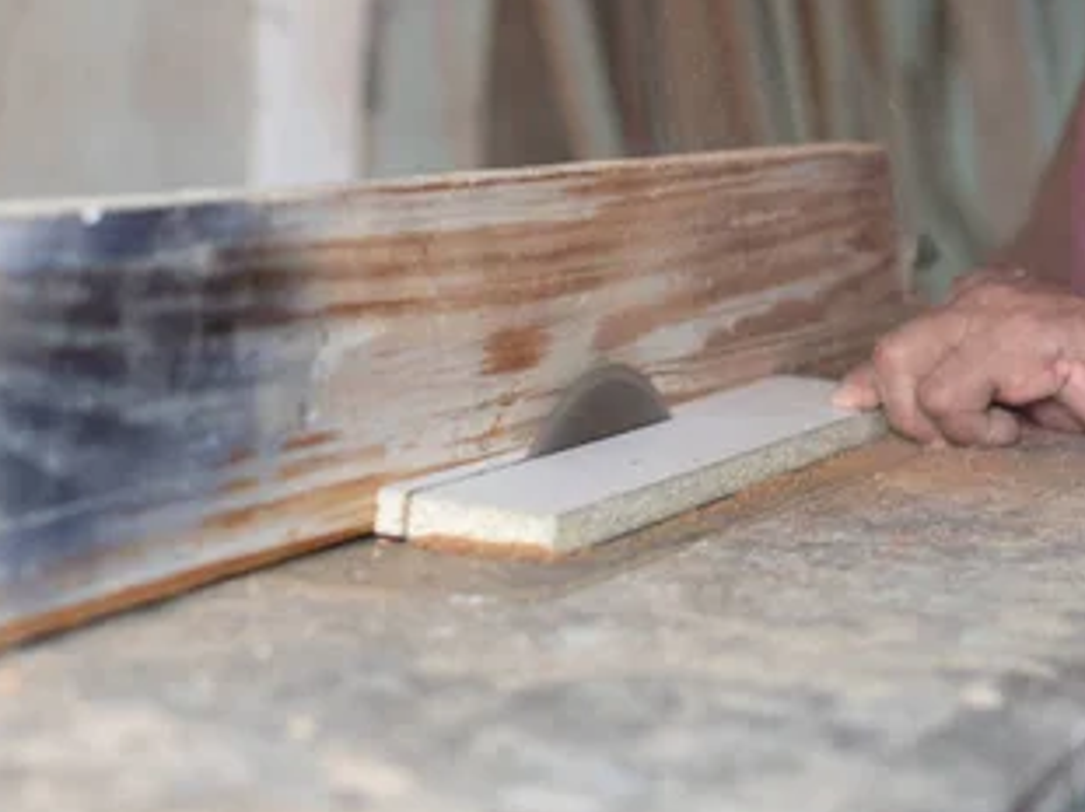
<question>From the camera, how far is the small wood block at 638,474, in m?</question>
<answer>1.64</answer>
